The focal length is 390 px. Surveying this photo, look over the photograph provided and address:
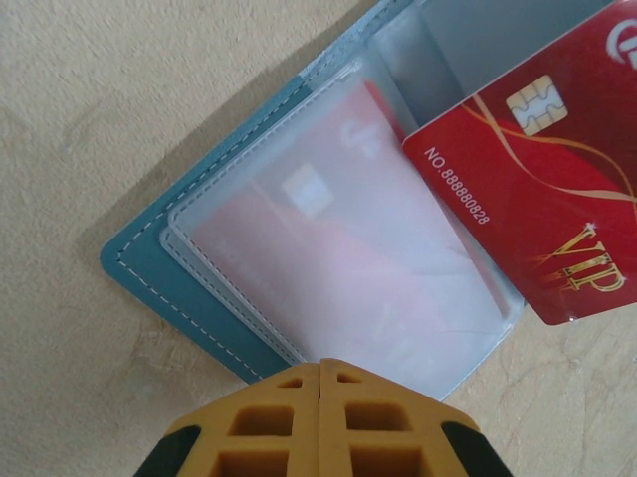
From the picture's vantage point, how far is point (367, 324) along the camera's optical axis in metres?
0.103

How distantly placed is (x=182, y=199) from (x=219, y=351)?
0.038 meters

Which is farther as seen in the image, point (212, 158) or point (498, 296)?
point (498, 296)

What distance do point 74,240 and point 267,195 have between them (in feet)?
0.138

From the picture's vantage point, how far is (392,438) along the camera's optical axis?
0.060 meters

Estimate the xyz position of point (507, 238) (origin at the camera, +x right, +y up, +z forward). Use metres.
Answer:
(0.052, -0.001, 0.104)

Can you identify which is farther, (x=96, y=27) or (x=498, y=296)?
(x=498, y=296)

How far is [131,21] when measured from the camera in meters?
0.077

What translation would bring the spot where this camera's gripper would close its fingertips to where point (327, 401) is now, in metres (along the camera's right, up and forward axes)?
(0.002, 0.004, -0.023)

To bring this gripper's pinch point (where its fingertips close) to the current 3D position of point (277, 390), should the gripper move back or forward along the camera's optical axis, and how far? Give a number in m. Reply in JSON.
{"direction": "back", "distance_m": 0.017}

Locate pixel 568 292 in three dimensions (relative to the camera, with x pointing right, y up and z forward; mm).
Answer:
(75, -17, 114)

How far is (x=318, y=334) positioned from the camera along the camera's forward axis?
0.099 metres

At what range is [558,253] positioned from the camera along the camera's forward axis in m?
0.104

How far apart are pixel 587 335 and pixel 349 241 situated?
11.8 centimetres

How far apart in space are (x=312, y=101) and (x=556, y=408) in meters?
0.154

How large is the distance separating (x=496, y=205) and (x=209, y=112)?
0.073 metres

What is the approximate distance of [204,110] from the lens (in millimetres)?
85

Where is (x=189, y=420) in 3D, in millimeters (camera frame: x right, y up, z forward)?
(-21, -32, 66)

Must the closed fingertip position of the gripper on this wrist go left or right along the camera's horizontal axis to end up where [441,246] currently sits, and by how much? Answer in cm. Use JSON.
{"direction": "right", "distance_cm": 3.4}

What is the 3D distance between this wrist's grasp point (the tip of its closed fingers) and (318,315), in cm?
1.5

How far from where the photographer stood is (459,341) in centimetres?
11.6

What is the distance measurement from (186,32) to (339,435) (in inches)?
3.27

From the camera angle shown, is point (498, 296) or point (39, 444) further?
point (498, 296)

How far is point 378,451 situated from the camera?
59mm

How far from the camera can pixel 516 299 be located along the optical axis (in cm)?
12.1
